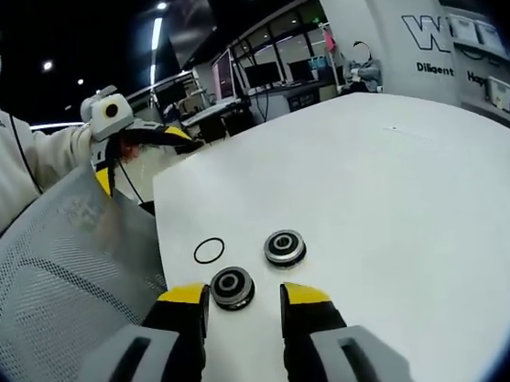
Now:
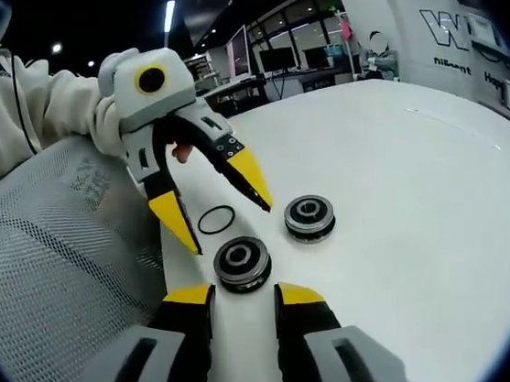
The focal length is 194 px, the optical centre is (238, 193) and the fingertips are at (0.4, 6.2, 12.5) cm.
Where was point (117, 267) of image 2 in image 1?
[125, 292]
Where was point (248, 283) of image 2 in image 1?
[237, 302]
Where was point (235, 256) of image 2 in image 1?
[226, 283]
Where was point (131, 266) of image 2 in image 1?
[136, 290]
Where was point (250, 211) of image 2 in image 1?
[237, 241]
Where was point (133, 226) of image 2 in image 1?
[134, 255]
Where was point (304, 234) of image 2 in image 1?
[281, 263]
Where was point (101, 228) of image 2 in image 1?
[107, 260]
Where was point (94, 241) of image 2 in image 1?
[104, 272]
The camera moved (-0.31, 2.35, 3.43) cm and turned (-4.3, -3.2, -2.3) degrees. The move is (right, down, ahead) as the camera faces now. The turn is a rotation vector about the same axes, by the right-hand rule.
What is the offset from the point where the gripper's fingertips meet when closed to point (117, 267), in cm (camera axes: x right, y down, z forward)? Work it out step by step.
Match in image 1: (125, 292)
Lens distortion: too large to triangulate
Depth ≈ 15.7 cm
Right of the camera ≈ -12.1 cm
Down from the camera ≈ 7.4 cm
From the fingertips = (right, down, depth) − fingertips = (-12.1, 7.4, 15.7) − (0.4, 6.2, 12.5) = (-12.5, 1.2, 3.2) cm
If I closed now, would that point be between the fingertips? no
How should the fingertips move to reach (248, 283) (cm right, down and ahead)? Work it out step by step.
Match in image 1: (237, 302)
Lens distortion: too large to triangulate
Depth ≈ 12.2 cm
Right of the camera ≈ 0.7 cm
Down from the camera ≈ 6.1 cm
From the fingertips = (right, down, depth) − fingertips = (0.7, 6.1, 12.2) − (0.4, 6.2, 12.5) = (0.3, -0.1, -0.3) cm
If I closed now, would that point be between the fingertips? yes
